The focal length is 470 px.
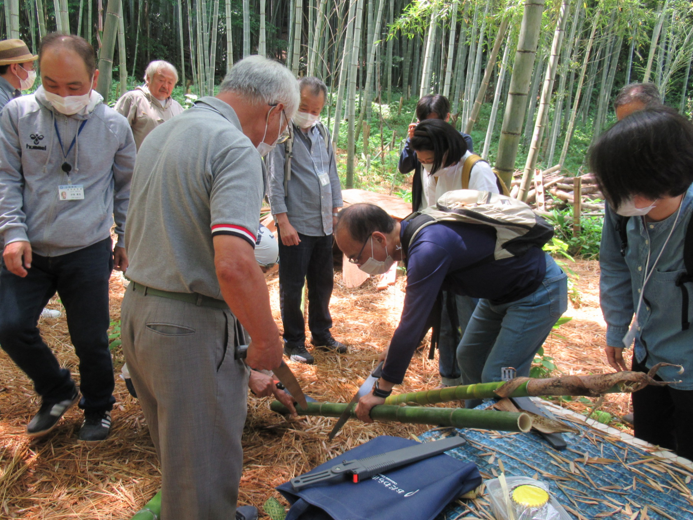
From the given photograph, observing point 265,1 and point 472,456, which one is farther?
point 265,1

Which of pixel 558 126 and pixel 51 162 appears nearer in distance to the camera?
pixel 51 162

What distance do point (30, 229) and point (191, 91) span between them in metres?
16.1

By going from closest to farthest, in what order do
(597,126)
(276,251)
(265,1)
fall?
1. (276,251)
2. (265,1)
3. (597,126)

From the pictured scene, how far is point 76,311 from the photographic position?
2.38 metres

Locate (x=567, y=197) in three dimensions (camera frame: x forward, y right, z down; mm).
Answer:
(8047, 3831, -1086)

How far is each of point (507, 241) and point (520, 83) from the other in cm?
166

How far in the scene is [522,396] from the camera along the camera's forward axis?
1.64 m

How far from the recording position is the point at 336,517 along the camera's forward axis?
4.63ft

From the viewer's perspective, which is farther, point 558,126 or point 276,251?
point 558,126

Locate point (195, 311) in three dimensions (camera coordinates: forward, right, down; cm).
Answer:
(149, -47, 16)

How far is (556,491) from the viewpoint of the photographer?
1.63 m

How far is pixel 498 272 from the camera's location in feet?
6.79

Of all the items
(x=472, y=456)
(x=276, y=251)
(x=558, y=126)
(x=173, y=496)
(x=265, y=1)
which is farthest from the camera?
(x=558, y=126)

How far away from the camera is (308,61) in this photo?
663 cm

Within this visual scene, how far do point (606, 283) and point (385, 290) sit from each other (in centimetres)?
315

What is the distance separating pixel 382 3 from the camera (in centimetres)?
917

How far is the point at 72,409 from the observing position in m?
2.75

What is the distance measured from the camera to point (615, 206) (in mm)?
1656

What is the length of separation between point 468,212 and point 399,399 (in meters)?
0.93

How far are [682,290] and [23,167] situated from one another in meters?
2.90

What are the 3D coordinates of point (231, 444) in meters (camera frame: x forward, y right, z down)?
(1.60, -0.39, 0.62)

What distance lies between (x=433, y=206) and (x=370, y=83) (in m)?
8.99
